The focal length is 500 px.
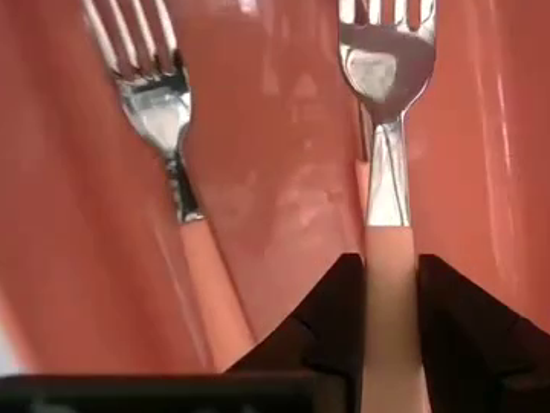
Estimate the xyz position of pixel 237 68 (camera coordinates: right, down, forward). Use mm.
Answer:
(-11, -43, 156)

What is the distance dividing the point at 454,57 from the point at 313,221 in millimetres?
80

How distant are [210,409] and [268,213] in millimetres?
134

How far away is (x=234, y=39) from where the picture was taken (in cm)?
15.4

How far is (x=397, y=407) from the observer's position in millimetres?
84

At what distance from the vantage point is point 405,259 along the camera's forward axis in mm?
92

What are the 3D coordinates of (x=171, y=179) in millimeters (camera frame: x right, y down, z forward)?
(-31, -8, 156)

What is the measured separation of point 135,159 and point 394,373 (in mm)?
101

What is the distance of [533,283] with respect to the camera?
0.602 ft

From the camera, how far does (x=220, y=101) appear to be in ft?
0.52

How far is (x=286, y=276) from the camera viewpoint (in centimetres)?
17.5

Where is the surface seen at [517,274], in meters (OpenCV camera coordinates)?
(0.095, 0.027, 0.185)

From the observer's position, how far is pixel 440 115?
0.581 feet

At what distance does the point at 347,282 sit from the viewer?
3.50 inches

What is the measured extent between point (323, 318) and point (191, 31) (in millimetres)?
108

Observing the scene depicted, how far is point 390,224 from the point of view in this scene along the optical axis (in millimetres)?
92
